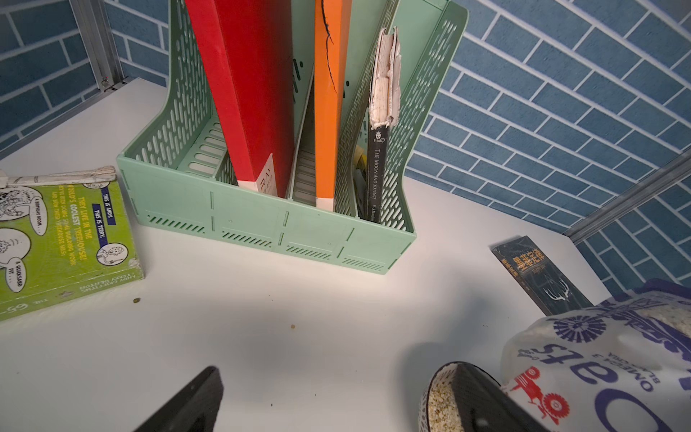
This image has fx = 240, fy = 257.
Operator: In the camera's view, would moving the gripper a little to the right bring it sideways nearer to the pouch at (598, 359)?
Robot: yes
Operator: If the gripper closed right now aiming at the pouch at (598, 359), on which side of the pouch at (598, 359), from the camera's view, would the gripper close, right or left?
Robot: left
